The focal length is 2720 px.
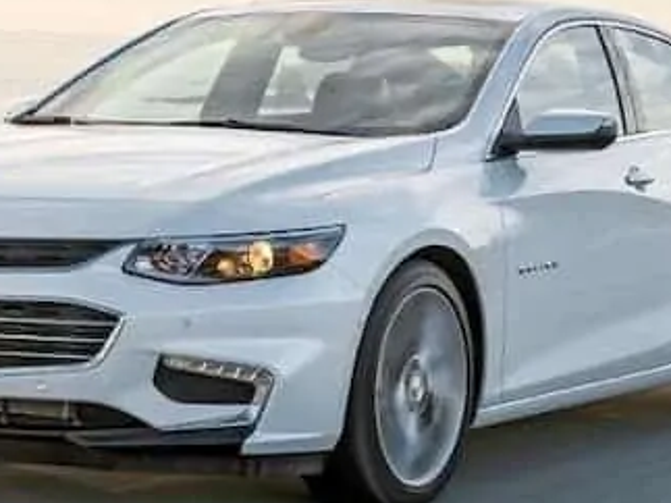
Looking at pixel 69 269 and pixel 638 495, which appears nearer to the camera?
pixel 69 269

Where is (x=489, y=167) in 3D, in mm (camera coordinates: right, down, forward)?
(480, -263, 8522)

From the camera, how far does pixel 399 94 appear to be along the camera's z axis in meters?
8.69

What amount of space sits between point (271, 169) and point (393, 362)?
669 millimetres

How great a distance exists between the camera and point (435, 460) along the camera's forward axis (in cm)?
824

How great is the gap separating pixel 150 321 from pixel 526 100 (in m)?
2.02

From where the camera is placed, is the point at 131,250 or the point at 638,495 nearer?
the point at 131,250

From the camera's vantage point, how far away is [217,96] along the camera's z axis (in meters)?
8.94

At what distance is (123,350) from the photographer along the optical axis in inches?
290

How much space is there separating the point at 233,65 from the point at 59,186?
154cm

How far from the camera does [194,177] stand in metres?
7.74

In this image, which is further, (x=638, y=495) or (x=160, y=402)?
(x=638, y=495)

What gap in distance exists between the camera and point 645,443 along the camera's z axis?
10.0 metres

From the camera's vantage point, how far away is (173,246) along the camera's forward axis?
293 inches

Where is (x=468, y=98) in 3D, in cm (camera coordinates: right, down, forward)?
(42, -49, 869)

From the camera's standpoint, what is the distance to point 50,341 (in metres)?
7.39

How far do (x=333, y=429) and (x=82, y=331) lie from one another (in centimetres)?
81

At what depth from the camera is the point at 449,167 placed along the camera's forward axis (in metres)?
8.33

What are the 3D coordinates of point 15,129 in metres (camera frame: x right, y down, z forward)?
(-1.03, -0.39, 8.75)

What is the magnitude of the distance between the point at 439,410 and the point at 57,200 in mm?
1414

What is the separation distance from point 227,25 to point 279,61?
49cm
